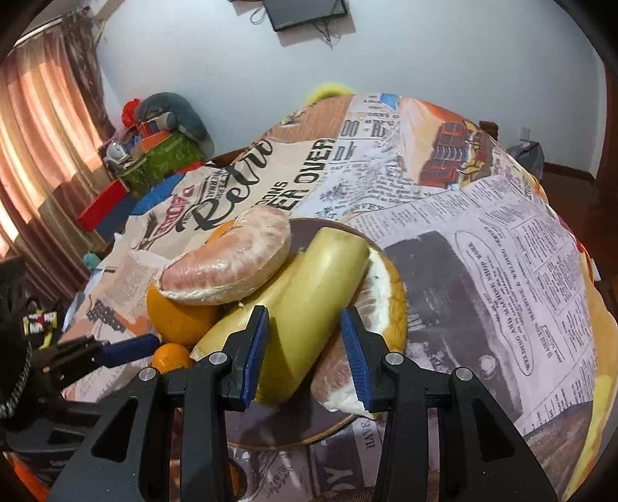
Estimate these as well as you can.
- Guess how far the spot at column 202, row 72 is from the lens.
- 109.4 cm
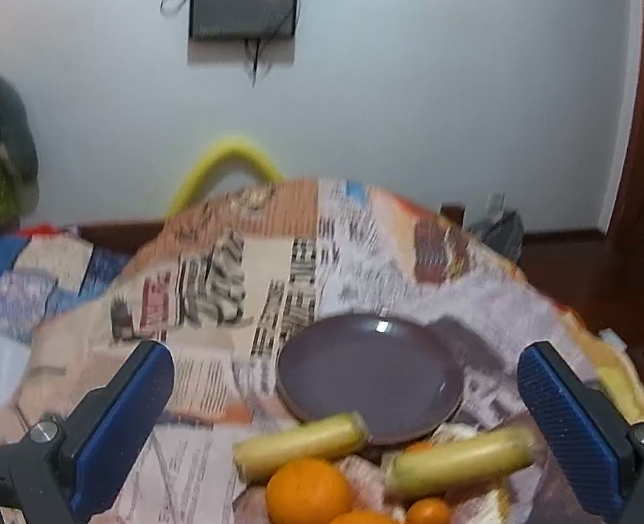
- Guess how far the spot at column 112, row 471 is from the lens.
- 7.6 cm
